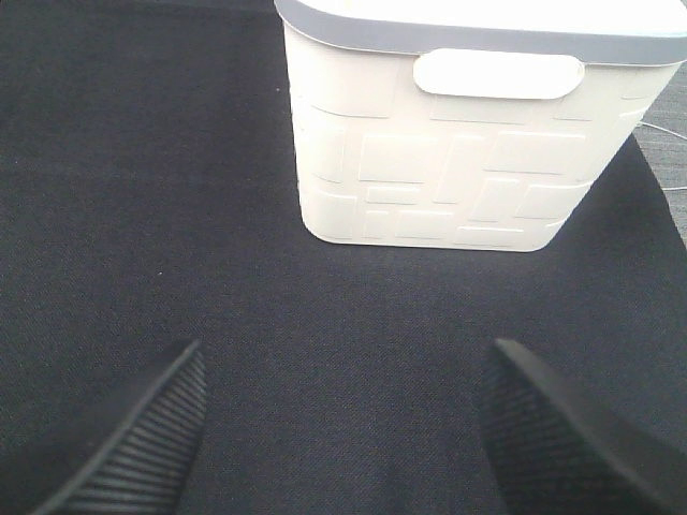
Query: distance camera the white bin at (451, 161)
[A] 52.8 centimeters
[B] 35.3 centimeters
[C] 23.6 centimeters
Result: [B] 35.3 centimeters
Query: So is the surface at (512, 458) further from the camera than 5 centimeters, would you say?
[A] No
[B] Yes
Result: [B] Yes
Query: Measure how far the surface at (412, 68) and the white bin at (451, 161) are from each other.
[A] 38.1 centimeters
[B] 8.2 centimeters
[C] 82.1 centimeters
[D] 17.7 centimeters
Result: [B] 8.2 centimeters
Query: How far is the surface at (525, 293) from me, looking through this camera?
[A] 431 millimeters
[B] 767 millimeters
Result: [A] 431 millimeters
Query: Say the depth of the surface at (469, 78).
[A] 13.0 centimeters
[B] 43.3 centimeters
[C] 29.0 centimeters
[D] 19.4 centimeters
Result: [C] 29.0 centimeters
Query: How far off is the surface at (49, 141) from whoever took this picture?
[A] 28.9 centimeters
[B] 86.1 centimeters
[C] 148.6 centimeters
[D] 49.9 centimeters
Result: [D] 49.9 centimeters
